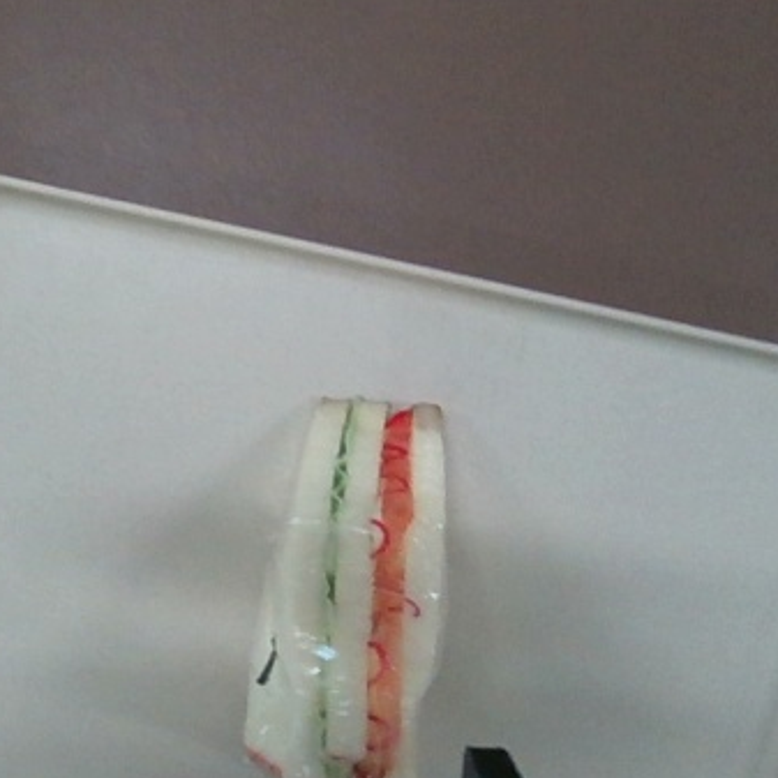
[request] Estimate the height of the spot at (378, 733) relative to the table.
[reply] Measured up from the table, the spot at (378, 733) is at 0.065 m.
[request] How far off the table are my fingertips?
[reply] The fingertips are 0.185 m off the table.
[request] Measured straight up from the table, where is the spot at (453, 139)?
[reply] The spot at (453, 139) is 0.000 m above the table.
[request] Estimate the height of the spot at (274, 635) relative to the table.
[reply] Measured up from the table, the spot at (274, 635) is at 0.045 m.
